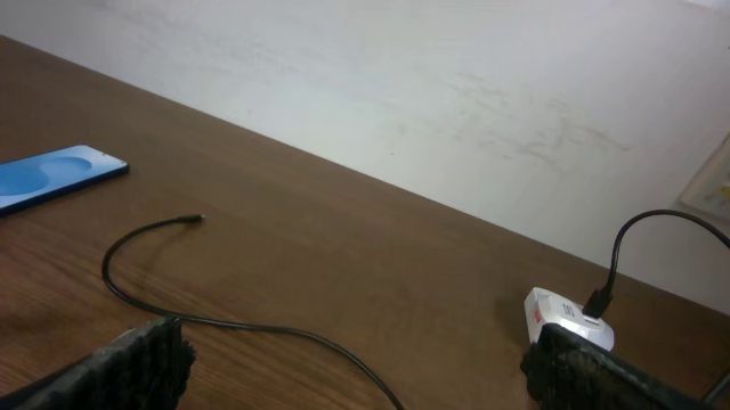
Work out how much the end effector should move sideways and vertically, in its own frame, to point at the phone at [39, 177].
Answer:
left: 33.5 cm / down: 6.1 cm
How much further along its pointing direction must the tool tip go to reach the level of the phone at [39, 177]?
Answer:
around 28.2 cm
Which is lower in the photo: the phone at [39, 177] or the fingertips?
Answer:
the fingertips
